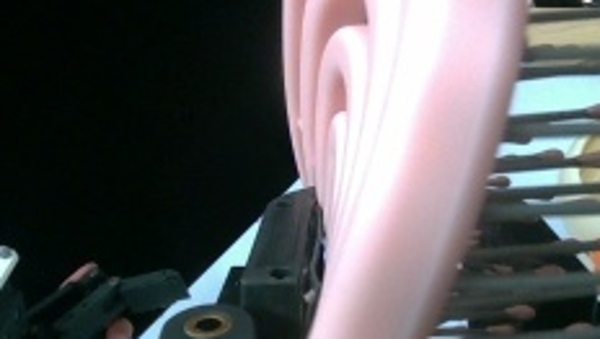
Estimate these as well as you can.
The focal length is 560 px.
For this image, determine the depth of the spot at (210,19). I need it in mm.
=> 1128 mm
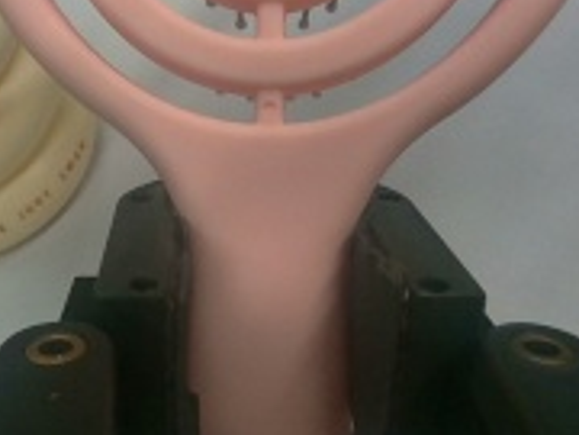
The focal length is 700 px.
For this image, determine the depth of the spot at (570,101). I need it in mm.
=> 258 mm
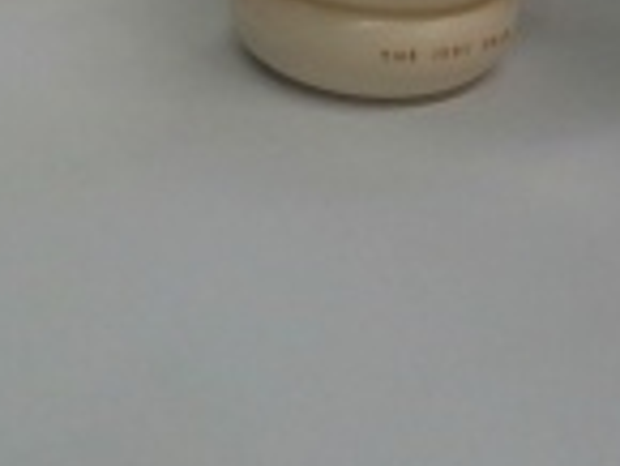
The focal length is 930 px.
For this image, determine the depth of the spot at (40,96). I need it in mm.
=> 316 mm
